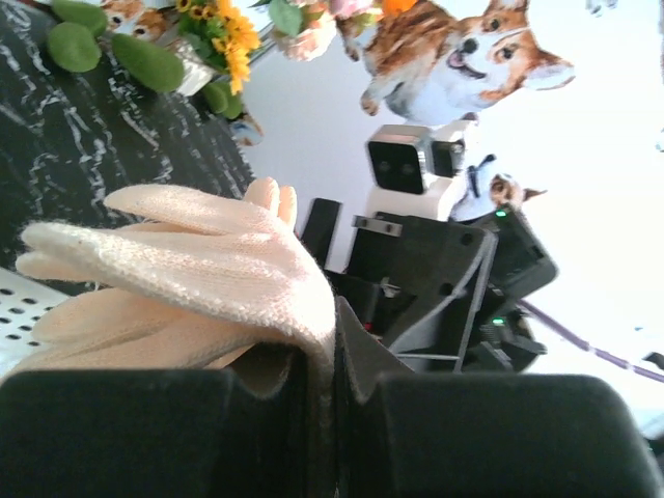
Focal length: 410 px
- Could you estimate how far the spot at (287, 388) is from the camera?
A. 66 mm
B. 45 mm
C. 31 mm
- A
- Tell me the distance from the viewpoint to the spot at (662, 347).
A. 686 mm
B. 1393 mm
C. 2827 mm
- A
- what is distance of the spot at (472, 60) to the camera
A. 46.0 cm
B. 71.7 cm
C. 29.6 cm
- B
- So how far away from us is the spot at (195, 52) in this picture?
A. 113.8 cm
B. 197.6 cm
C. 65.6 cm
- C
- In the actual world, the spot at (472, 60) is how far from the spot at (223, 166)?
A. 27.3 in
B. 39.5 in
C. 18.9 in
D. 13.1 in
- C
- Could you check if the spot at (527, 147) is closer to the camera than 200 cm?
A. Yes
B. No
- A
